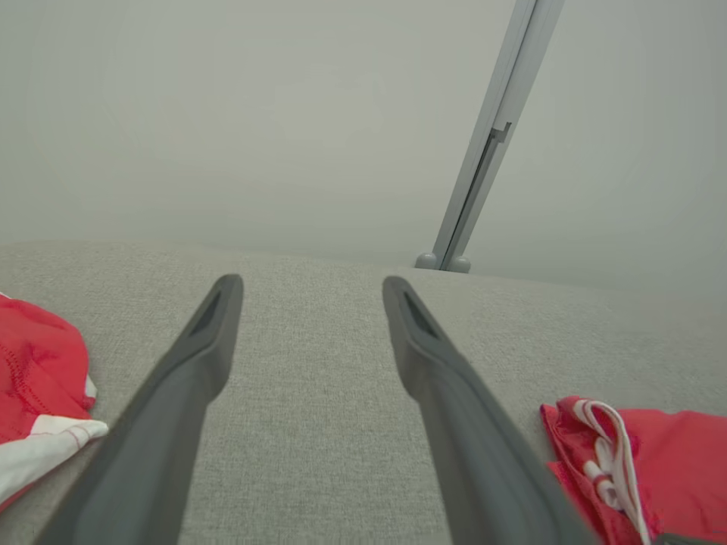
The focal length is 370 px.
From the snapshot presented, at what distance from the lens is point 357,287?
1.247ft

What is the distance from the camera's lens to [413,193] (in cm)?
68.8

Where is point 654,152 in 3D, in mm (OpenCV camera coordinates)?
(512, -212, 688)

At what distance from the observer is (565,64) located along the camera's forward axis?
594 millimetres

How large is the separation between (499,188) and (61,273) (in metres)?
0.671

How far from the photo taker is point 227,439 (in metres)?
0.210

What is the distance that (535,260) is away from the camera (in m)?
0.797

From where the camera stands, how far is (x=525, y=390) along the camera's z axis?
29.2 centimetres

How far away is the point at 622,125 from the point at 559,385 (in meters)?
0.564

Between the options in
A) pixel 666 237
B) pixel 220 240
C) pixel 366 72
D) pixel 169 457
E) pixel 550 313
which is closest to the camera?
pixel 169 457

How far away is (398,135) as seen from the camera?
627 millimetres

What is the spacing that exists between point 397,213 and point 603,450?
21.01 inches

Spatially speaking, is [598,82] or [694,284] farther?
[694,284]

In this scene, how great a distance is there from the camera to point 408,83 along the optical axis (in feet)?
1.919

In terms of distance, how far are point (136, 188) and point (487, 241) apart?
66.8cm

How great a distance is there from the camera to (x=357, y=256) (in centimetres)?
74.8

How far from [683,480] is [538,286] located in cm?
27.7

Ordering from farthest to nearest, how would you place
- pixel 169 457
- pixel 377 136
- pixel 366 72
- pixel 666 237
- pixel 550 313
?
pixel 666 237, pixel 377 136, pixel 366 72, pixel 550 313, pixel 169 457

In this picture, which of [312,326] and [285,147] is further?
[285,147]

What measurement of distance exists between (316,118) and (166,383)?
1.952ft

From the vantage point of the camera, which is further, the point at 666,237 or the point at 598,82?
the point at 666,237

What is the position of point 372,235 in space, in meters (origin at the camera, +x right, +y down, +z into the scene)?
(0.017, -0.073, 0.726)

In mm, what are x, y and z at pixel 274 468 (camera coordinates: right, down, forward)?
(-49, 108, 203)
